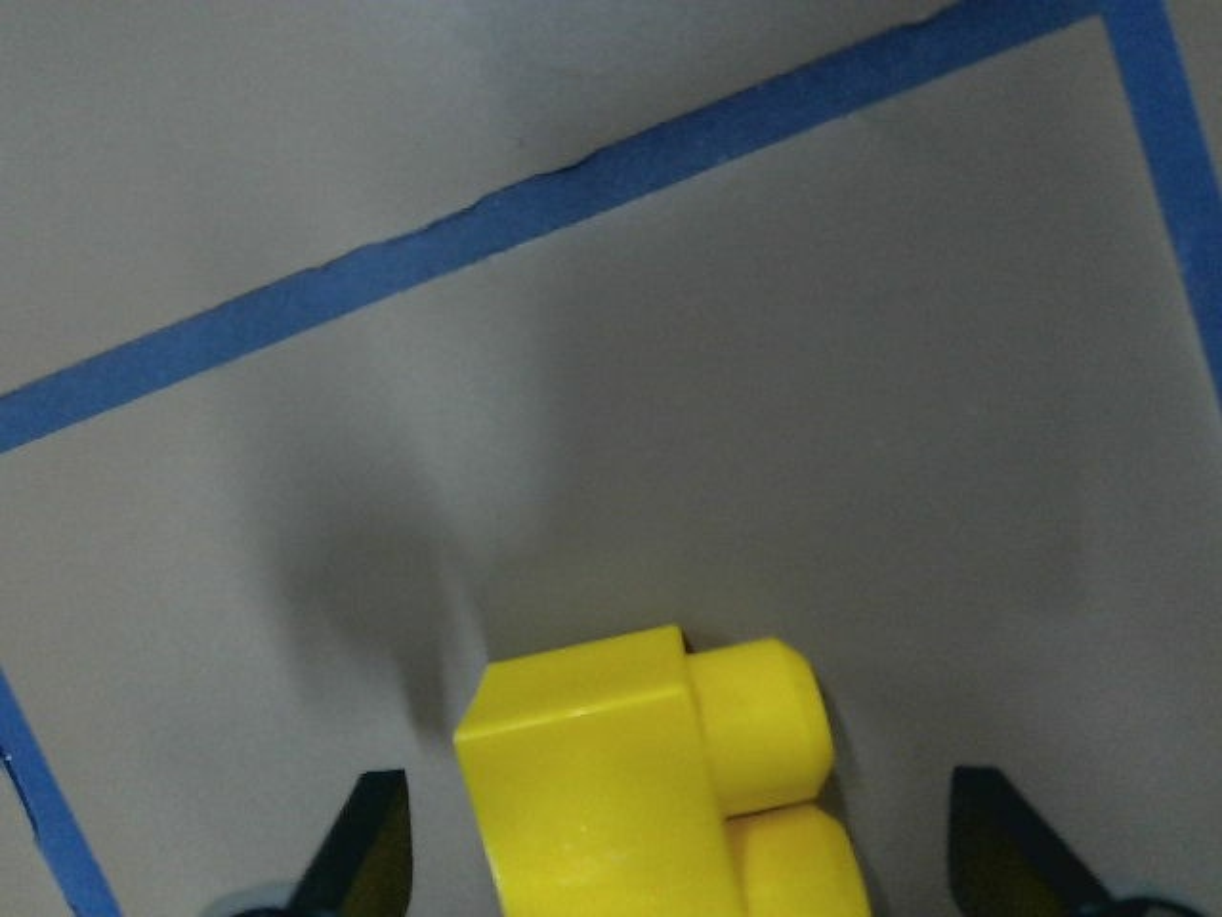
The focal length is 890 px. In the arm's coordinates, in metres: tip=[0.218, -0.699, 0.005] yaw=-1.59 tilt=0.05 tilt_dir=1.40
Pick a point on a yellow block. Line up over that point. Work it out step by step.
Yellow block: at (611, 784)
Spot straight below the gripper: (684, 779)
Error right in the image ~ -0.011 m
Error up in the image ~ 0.011 m
Image right, in the arm's axes = (cos(yaw), sin(yaw)) = (cos(-1.59), sin(-1.59)) = (-0.019, -1.000)
Image up, in the arm's axes = (-sin(yaw), cos(yaw)) = (1.000, -0.019)
Move = error right * image right + error up * image up = -0.011 * (-0.019, -1.000) + 0.011 * (1.000, -0.019) = (0.011, 0.011) m
New position = tip + move = (0.218, -0.699) + (0.011, 0.011) = (0.229, -0.688) m
Distance to move = sqrt(0.011**2 + 0.011**2) = 0.016 m
Lined up before moving (within 0.02 m)? 0.016 < 0.02, so yes
